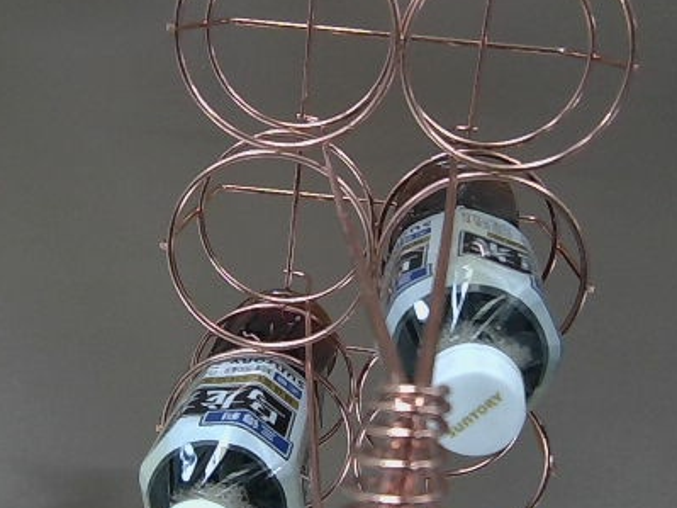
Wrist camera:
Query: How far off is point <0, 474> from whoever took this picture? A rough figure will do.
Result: 684 mm
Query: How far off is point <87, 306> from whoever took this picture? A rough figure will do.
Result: 631 mm
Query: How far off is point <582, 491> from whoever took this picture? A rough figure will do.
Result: 672 mm
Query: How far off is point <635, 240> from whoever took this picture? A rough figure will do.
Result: 600 mm
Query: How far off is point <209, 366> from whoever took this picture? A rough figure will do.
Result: 353 mm
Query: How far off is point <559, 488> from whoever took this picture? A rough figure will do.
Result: 671 mm
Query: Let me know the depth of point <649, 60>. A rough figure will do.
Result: 559 mm
